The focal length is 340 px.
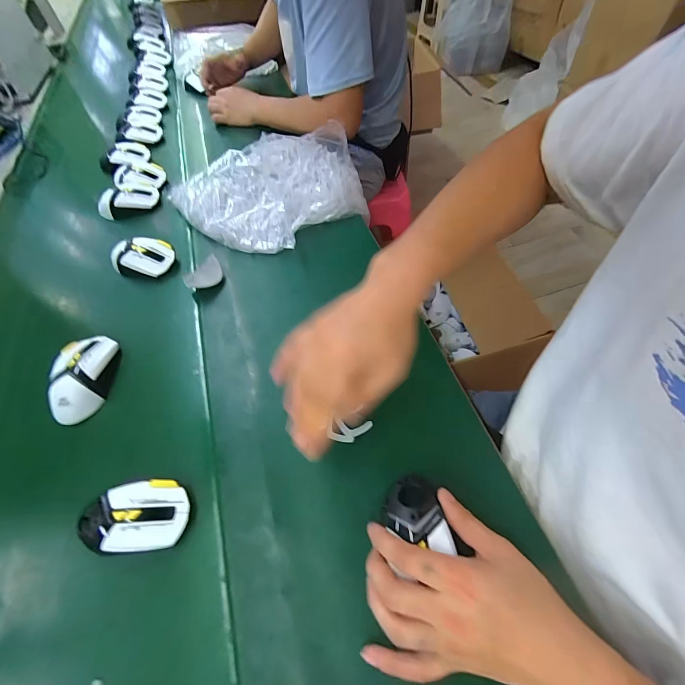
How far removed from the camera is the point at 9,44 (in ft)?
2.889

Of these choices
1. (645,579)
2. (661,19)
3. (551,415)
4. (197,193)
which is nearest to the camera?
(645,579)

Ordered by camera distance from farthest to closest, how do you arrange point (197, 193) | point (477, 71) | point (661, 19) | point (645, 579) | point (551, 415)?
1. point (477, 71)
2. point (661, 19)
3. point (197, 193)
4. point (551, 415)
5. point (645, 579)

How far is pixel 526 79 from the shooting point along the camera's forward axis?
1.680m

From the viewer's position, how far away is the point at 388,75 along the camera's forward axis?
29.74 inches

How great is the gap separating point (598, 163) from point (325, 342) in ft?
0.893

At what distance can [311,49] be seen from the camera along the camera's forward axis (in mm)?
604

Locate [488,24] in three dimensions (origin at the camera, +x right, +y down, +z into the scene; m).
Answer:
(0.834, -1.822, 1.920)

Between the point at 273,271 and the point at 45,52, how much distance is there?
1216 mm

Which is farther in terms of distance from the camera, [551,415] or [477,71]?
[477,71]

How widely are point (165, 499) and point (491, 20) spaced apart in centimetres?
272.6

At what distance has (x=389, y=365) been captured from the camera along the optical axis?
306mm

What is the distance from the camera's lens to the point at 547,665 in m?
0.235

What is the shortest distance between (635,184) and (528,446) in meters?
0.256

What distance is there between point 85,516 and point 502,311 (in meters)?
0.824

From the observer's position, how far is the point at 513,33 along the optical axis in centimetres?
185.2

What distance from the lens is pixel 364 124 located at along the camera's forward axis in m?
0.805

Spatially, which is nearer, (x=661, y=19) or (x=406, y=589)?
(x=406, y=589)

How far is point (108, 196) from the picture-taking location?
2.056 ft

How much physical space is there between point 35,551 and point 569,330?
2.900ft

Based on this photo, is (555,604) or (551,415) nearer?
(555,604)

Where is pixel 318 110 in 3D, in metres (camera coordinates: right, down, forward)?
(-0.049, -0.472, 0.682)

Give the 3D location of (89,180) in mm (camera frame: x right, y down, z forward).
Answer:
(-781, -500, 1033)
